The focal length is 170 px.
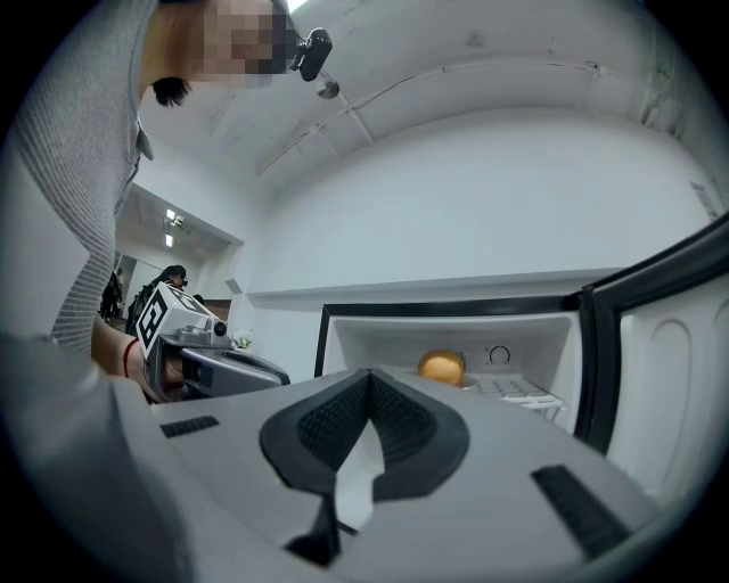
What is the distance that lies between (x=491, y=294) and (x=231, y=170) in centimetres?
339.0

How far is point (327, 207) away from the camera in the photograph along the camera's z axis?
5.375 feet

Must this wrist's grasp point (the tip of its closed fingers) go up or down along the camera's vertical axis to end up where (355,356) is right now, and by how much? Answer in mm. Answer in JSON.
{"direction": "down", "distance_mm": 90}

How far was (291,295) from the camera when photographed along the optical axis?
1667mm

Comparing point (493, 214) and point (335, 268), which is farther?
point (335, 268)

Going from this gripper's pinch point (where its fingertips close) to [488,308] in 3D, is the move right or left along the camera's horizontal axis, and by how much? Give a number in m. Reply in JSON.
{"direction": "right", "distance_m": 0.160}

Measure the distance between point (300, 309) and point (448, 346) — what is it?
4.733ft

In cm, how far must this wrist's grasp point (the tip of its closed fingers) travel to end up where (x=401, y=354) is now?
33.0

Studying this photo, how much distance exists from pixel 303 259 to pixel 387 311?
148.5 cm

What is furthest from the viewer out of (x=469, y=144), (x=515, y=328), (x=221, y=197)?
(x=221, y=197)

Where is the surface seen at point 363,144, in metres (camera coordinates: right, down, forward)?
(-0.055, -1.728, 1.700)

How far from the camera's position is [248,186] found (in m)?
2.119

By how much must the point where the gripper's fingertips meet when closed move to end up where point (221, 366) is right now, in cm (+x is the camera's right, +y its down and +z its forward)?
(-12.0, 1.4, 0.8)

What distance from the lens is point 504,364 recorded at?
0.296 metres

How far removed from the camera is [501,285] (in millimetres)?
808

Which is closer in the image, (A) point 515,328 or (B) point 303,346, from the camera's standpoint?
(A) point 515,328

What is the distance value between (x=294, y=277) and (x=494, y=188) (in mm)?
1724

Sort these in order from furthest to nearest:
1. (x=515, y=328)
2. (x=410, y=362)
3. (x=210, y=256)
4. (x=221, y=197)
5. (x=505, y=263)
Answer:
(x=210, y=256)
(x=221, y=197)
(x=505, y=263)
(x=410, y=362)
(x=515, y=328)

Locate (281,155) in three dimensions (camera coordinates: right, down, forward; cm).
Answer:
(-122.0, -187.8, 191.5)

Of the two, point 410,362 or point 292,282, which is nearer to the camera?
point 410,362

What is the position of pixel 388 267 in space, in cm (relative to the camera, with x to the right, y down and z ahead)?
(13.1, -13.8, 108.9)

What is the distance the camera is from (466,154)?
988mm

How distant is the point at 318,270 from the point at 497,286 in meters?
1.285

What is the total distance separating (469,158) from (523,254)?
2.694 feet

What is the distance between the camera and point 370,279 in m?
1.134

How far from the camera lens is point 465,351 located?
348 millimetres

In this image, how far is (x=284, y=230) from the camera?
1.958 m
